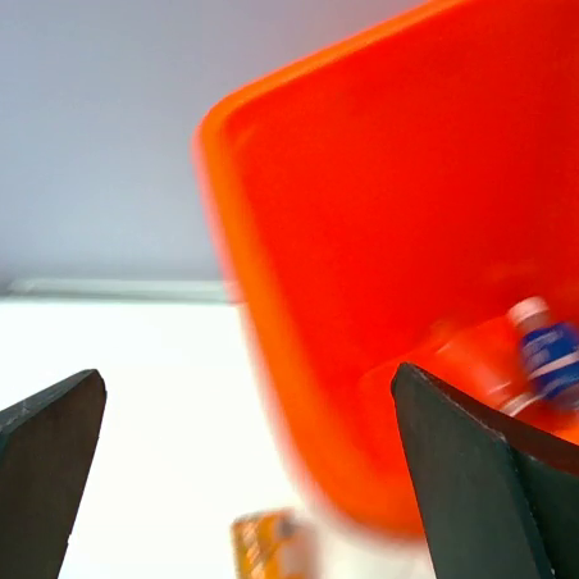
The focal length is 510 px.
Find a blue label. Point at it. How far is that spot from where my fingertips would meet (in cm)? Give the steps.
Where the fingertips would meet: at (248, 376), depth ~ 14.9 cm
Blue label: at (561, 359), depth ~ 43.2 cm
Ahead = object depth - fingertip depth = 43.2 - 14.9 = 28.3 cm
Right of the fingertips ~ 25.9 cm
Down from the fingertips ~ 2.2 cm
Straight-line distance = sqrt(ahead**2 + right**2 + down**2) = sqrt(28.3**2 + 25.9**2 + 2.2**2) = 38.4 cm
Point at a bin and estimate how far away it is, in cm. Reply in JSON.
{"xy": [466, 159], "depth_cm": 39.3}
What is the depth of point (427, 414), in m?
0.117
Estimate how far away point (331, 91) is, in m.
0.334
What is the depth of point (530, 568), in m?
0.071
